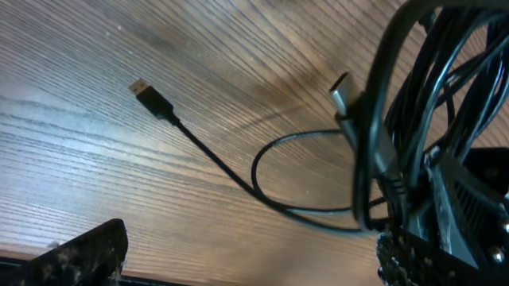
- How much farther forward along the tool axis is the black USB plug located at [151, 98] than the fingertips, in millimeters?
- About 160 millimeters
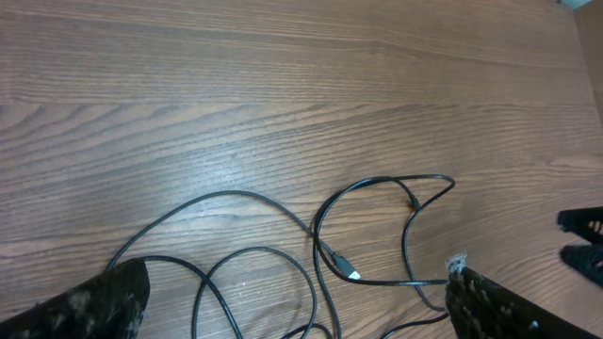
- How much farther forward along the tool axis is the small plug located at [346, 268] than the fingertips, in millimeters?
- About 217 millimeters
